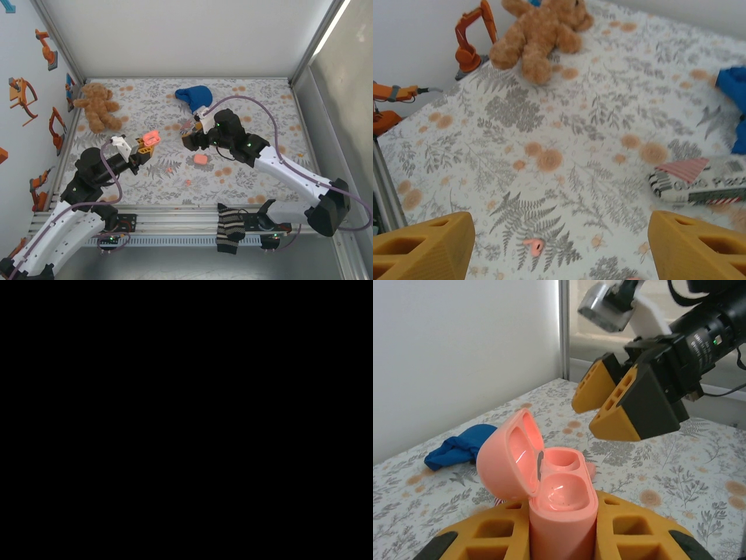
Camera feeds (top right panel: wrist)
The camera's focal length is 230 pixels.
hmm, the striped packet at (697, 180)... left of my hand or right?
right
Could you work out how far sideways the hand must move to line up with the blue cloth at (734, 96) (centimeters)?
27.1 to the right
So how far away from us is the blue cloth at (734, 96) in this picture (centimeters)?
35.4
